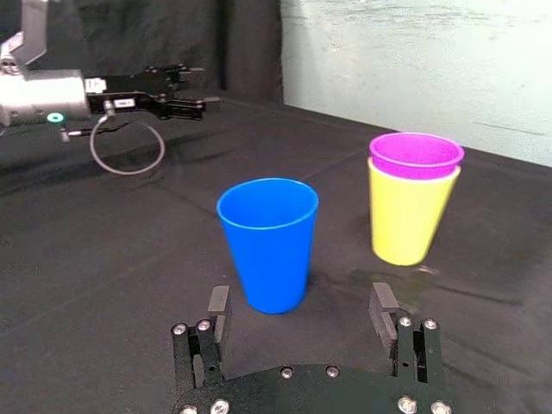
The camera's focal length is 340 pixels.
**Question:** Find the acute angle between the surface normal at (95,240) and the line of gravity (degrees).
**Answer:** 0

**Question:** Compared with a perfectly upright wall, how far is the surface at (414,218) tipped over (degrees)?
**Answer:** 7

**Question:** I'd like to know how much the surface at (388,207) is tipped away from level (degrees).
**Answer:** 83

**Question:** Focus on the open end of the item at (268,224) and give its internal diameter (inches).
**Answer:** 2.4

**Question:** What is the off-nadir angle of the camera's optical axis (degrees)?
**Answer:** 59

